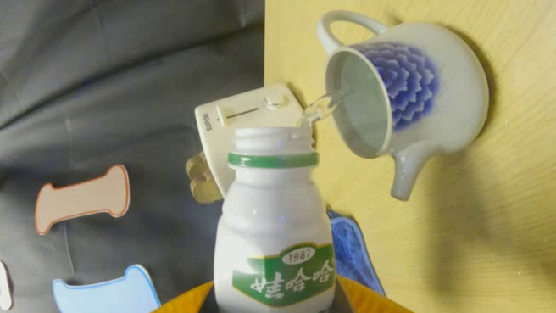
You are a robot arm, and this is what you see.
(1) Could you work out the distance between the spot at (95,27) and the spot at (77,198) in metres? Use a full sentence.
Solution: Between the spot at (95,27) and the spot at (77,198), the distance is 0.51 metres.
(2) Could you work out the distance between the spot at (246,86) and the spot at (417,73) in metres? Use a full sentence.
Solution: Between the spot at (246,86) and the spot at (417,73), the distance is 0.68 metres.
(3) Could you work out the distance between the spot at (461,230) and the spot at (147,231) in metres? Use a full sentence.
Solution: Between the spot at (461,230) and the spot at (147,231), the distance is 0.56 metres.
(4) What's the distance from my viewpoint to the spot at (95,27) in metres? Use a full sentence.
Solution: The spot at (95,27) has a depth from the camera of 0.52 metres.
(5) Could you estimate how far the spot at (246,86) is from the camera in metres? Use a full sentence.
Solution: Measured from the camera, the spot at (246,86) is 0.76 metres away.
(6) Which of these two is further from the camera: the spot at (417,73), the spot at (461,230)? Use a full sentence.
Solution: Measured from the camera, the farther of the spot at (417,73) and the spot at (461,230) is the spot at (461,230).
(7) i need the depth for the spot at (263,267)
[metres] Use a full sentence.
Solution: The spot at (263,267) lies at roughly 0.09 metres from the camera.
